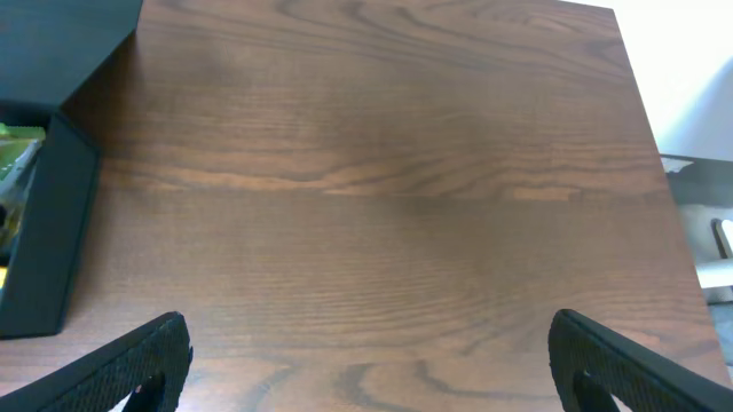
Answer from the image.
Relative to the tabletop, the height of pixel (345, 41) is 0.0 cm.
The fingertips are 29.7 cm off the tabletop.
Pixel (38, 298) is 4.1 cm above the tabletop.
